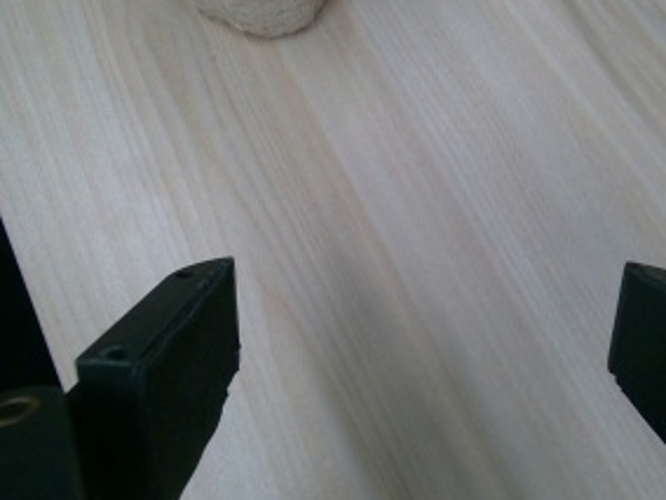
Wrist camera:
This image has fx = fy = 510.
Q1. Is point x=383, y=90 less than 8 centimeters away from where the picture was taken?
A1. no

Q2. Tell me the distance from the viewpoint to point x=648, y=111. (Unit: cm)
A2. 16.3 centimeters

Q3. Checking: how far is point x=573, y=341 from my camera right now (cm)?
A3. 15.0 centimeters

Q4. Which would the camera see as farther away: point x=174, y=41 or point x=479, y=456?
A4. point x=174, y=41

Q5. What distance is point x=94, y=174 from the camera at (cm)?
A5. 17.6 centimeters

